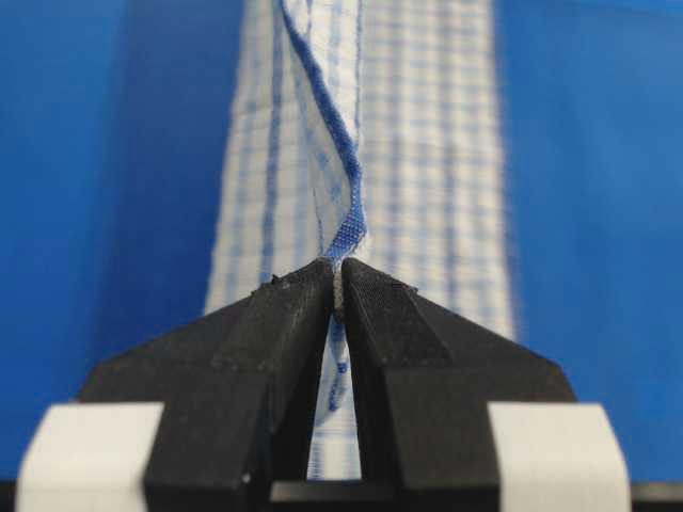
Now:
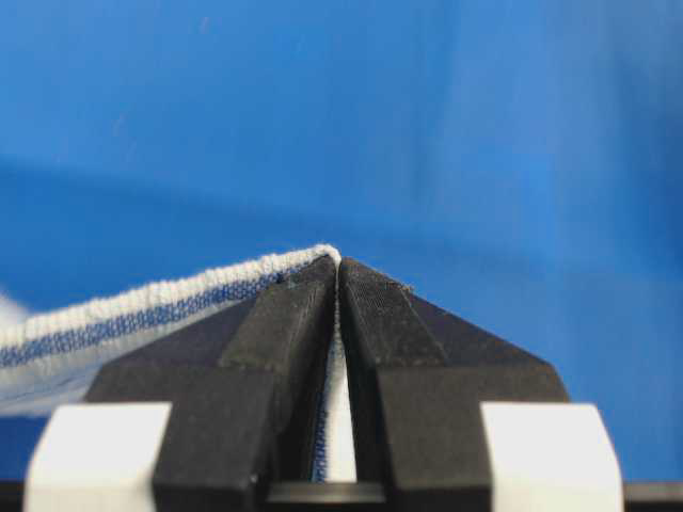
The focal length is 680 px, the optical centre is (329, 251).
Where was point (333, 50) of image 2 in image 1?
out of view
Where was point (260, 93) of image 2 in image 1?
out of view
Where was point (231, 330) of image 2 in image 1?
on the gripper
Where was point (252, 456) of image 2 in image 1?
on the gripper
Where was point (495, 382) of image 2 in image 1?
on the gripper
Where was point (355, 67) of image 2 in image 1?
out of view
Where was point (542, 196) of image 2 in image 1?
out of view
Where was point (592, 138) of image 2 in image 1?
out of view
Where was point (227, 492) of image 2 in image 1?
on the gripper
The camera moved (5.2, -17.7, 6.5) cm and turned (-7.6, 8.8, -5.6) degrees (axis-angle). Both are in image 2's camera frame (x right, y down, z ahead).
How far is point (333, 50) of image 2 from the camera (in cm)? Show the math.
Same point in image 1: out of view, so can't triangulate
Depth by eye: about 34.6 cm
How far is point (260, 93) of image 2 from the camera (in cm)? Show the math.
Same point in image 1: out of view, so can't triangulate
Depth by eye: about 32.5 cm
